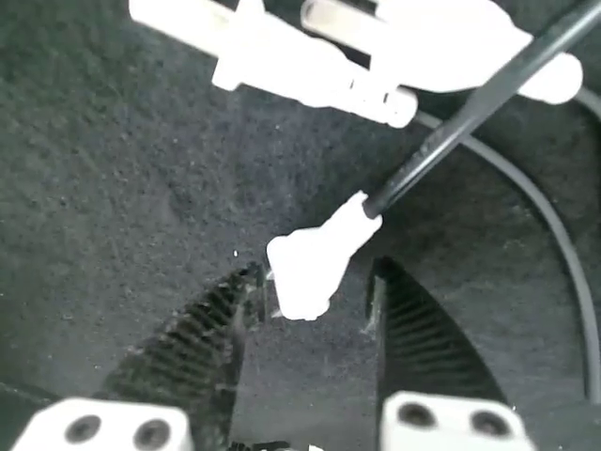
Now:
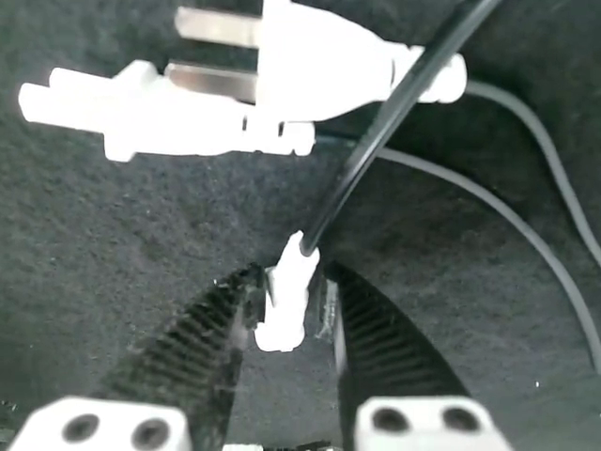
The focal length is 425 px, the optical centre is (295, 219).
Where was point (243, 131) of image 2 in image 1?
[349, 89]
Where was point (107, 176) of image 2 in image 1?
[164, 114]
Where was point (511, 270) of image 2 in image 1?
[537, 287]
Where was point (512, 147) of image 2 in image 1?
[584, 162]
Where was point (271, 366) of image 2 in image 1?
[263, 354]
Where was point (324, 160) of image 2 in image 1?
[400, 141]
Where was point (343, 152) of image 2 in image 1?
[422, 136]
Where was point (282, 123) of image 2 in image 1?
[387, 93]
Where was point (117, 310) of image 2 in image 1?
[117, 268]
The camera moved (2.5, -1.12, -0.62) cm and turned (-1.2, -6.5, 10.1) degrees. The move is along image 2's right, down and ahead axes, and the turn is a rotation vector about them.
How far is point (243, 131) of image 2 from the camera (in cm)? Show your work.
In image 1: (349, 89)
Lens distortion: small
Without the rotation = (349, 89) rotated by (1.2, 6.5, -10.1) degrees = (374, 65)
Disparity in x = 374 − 243 = 131 px
Pixels from centre = 374 − 295 = 79 px
Depth = (focal length × move right − pixels from centre × move ahead) / disparity = (425 × 2.5 − 79 × (-0.62)) / 131 = (1062.5 − (-48.98)) / 131 = 1111.48 / 131 = 8.5 cm
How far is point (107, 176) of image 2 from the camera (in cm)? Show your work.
In image 1: (164, 114)
Lens distortion: small
Without the rotation = (164, 114) rotated by (1.2, 6.5, -10.1) degrees = (198, 128)
Disparity in x = 198 − 107 = 91 px
Pixels from centre = 198 − 295 = -97 px
Depth = (focal length × move right − pixels from centre × move ahead) / disparity = (425 × 2.5 − (-97) × (-0.62)) / 91 = (1062.5 − 60.14) / 91 = 1002.36 / 91 = 11.0 cm
